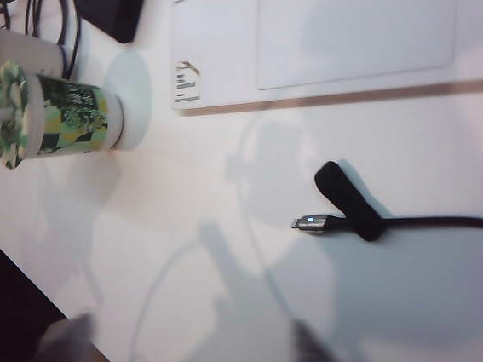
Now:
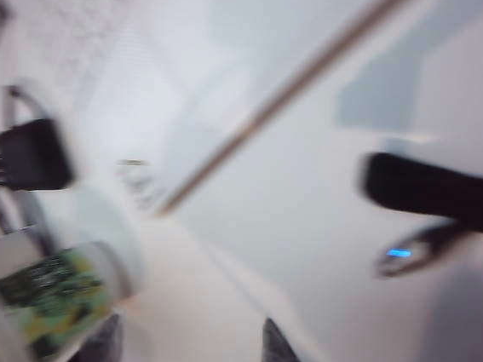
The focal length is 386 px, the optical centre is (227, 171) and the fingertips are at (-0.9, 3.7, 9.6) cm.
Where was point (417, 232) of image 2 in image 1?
[326, 215]
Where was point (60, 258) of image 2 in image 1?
[92, 91]
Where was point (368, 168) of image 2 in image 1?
[325, 166]
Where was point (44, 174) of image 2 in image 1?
[117, 24]
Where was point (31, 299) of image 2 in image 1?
[62, 105]
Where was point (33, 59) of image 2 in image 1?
out of view
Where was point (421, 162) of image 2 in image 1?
[349, 179]
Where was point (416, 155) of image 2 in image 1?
[350, 175]
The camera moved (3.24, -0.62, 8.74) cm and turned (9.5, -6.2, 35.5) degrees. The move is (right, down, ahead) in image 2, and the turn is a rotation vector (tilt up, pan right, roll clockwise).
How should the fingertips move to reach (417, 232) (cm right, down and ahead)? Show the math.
Same point in image 1: (326, 215)
Lens distortion: small
Corrected for the turn = (326, 215) rotated by (-9.5, 6.2, -35.5) degrees = (399, 197)
Disparity in y = 197 − 232 = -35 px
Pixels from centre = 197 − 171 = 26 px
Depth = (focal length × move down − pixels from centre × move ahead) / disparity = (386 × (-0.62) − 26 × 8.74) / (-35) = (-239.32 − 227.24) / (-35) = -466.56 / (-35) = 13.3 cm
Right of the camera = (x − centre x) × depth / focal length = (417 − 227) × 13.3 / 386 = 6.5 cm
Down from the camera = (y − centre y) × depth / focal length = (232 − 171) × 13.3 / 386 = 2.1 cm
Offset = (right, down, depth) − fingertips = (6.5, 2.1, 13.3) − (-0.9, 3.7, 9.6) = (7.4, -1.6, 3.7) cm
Would the fingertips close on that exact spot? no
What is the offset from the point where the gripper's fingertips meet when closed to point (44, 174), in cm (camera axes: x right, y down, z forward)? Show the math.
Same point in image 1: (117, 24)
Lens distortion: small
Corrected for the turn = (117, 24) rotated by (-9.5, 6.2, -35.5) degrees = (120, 165)
Disparity in x = 120 − 44 = 76 px
Pixels from centre = 120 − 227 = -107 px
Depth = (focal length × move right − pixels from centre × move ahead) / disparity = (386 × 3.24 − (-107) × 8.74) / 76 = (1250.64 − (-935.18)) / 76 = 2185.82 / 76 = 28.8 cm
Right of the camera = (x − centre x) × depth / focal length = (44 − 227) × 28.8 / 386 = -13.7 cm
Down from the camera = (y − centre y) × depth / focal length = (174 − 171) × 28.8 / 386 = 0.2 cm
Offset = (right, down, depth) − fingertips = (-13.7, 0.2, 28.8) − (-0.9, 3.7, 9.6) = (-12.8, -3.5, 19.2) cm
Would the fingertips close on that exact spot? no
